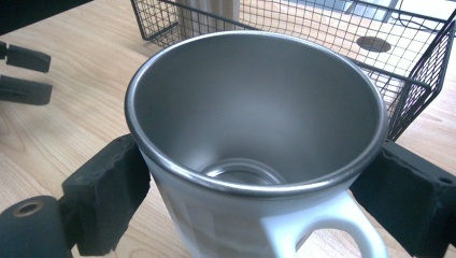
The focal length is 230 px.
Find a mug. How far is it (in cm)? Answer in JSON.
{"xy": [255, 112], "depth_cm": 12.8}
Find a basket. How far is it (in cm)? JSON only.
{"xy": [396, 41], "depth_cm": 36.7}
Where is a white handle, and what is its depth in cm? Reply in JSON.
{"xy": [336, 214], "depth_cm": 5.8}
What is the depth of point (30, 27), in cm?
43.4
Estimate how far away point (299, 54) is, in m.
0.100
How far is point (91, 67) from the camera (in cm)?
34.3
